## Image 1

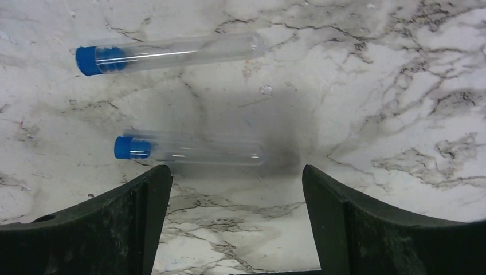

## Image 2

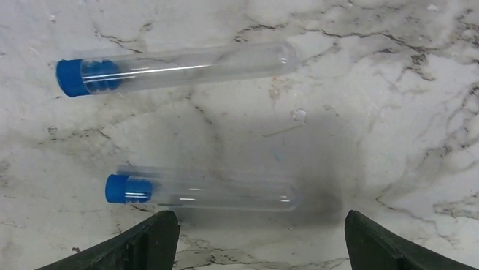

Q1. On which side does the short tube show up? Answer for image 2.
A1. left

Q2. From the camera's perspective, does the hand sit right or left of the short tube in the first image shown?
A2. right

